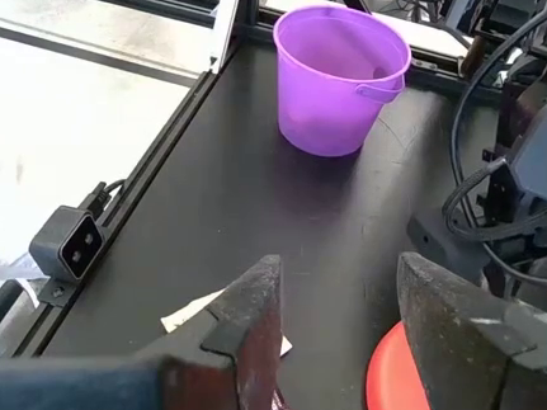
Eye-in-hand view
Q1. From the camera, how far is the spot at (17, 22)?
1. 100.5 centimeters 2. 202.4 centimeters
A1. 2

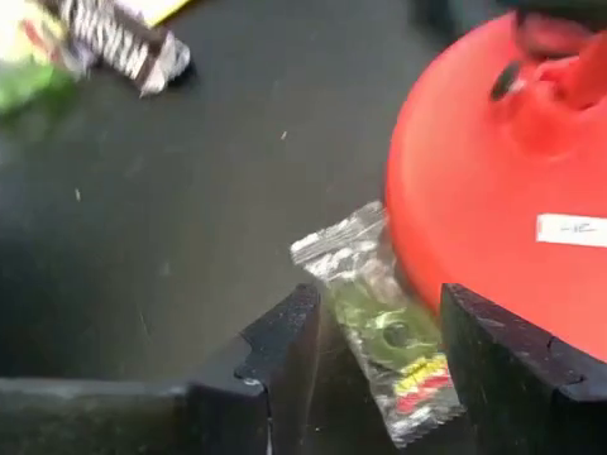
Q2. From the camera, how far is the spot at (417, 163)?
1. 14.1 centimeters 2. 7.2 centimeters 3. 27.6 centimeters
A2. 1

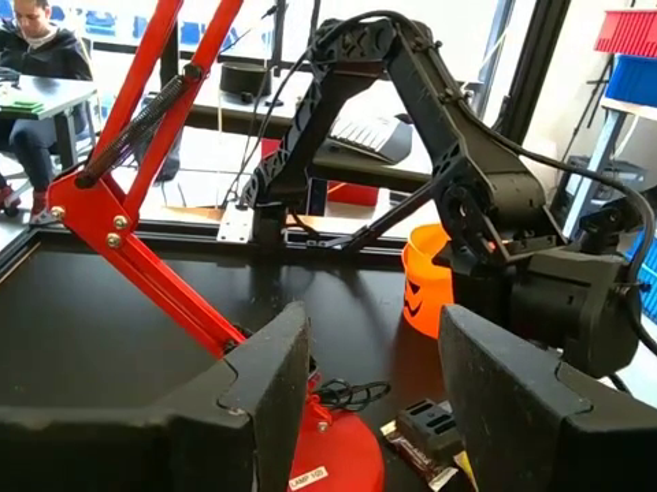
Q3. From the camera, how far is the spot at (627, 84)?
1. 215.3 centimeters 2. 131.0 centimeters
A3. 1

